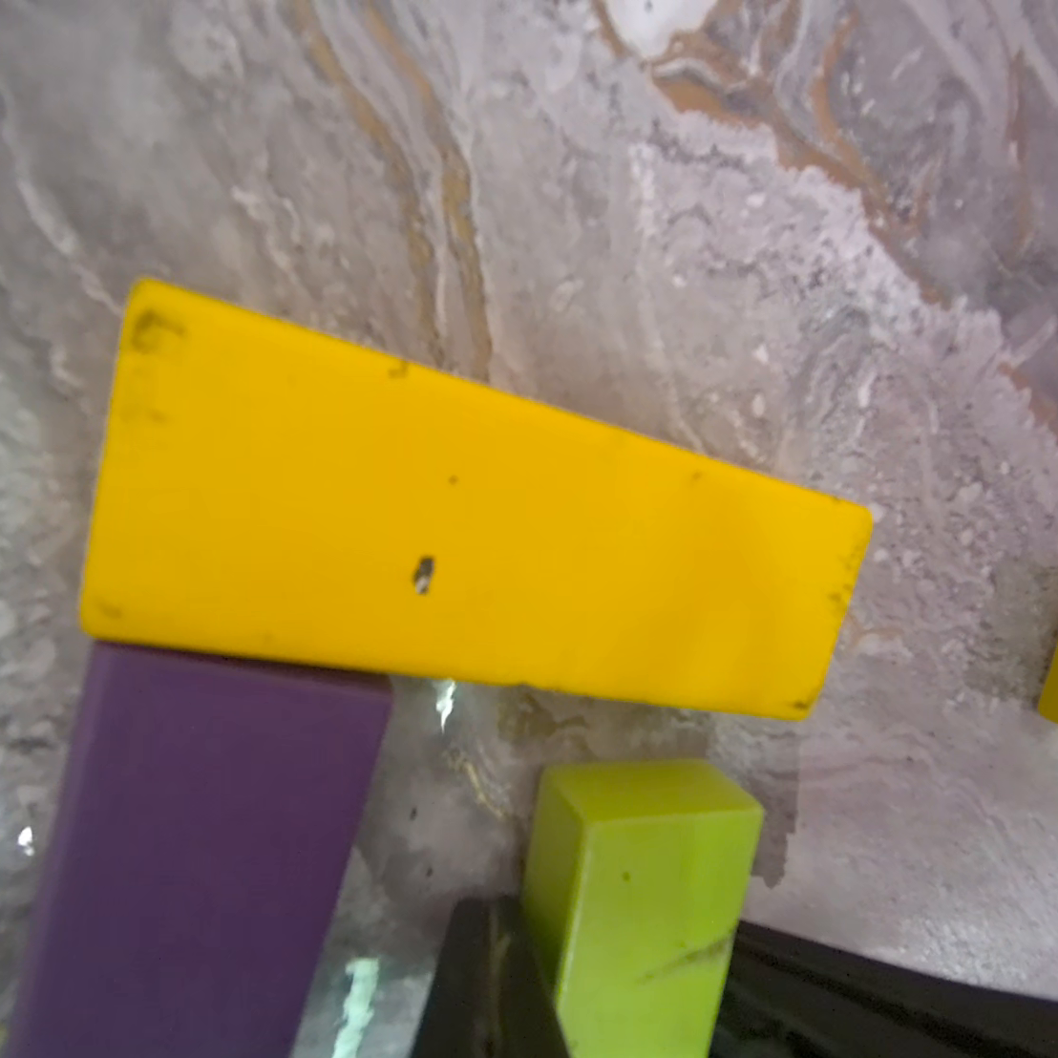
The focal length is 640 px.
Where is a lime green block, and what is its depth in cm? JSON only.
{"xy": [645, 833], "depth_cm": 8.5}
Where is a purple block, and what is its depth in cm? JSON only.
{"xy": [224, 753], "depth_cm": 6.3}
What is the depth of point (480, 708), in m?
0.089
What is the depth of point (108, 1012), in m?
0.065
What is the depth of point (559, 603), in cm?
7.2
